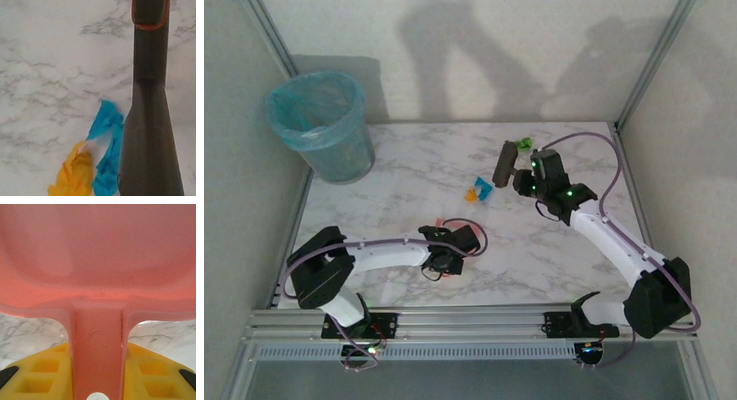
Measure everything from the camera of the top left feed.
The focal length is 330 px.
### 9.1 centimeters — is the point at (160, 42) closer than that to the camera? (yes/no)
No

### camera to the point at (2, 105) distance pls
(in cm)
Somewhere near 42.0 centimeters.

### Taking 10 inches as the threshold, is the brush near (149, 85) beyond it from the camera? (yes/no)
No

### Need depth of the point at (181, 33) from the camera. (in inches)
It's about 13.2 inches away.

